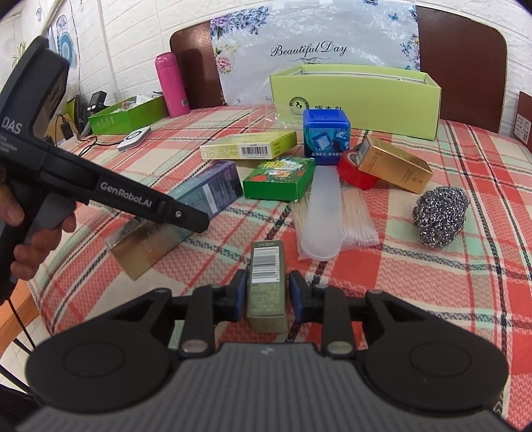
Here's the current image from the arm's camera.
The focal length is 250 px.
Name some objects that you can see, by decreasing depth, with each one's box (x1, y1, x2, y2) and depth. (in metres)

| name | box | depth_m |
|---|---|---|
| green box | [89, 96, 168, 135] | 0.596 |
| pink thermos bottle | [155, 52, 191, 117] | 0.562 |
| yellow-green flat box | [270, 64, 441, 139] | 0.302 |
| yellow-green flat box | [200, 131, 297, 160] | 0.269 |
| blue box | [303, 109, 350, 165] | 0.259 |
| red tape roll | [337, 149, 378, 190] | 0.238 |
| green box | [243, 157, 316, 201] | 0.235 |
| gold box | [355, 136, 433, 193] | 0.213 |
| blue box | [105, 161, 243, 280] | 0.180 |

